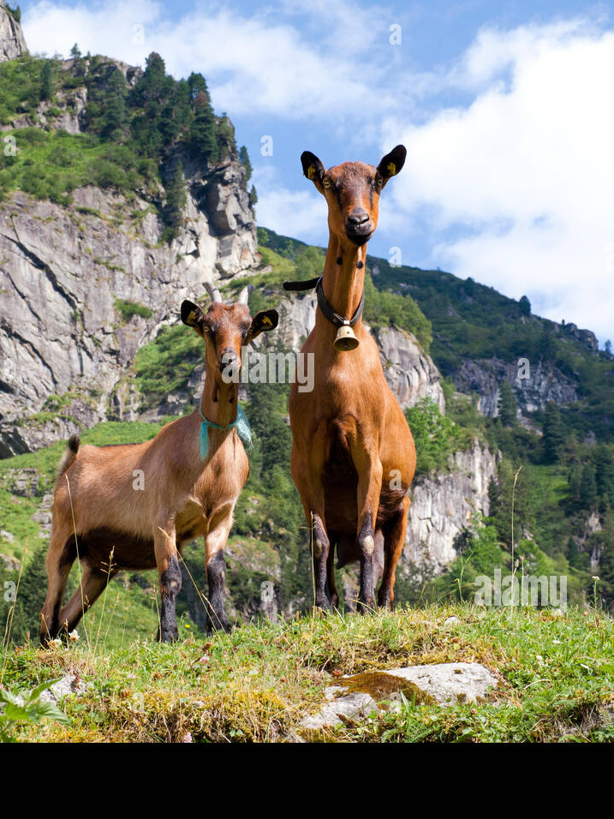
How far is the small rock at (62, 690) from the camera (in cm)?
668.0
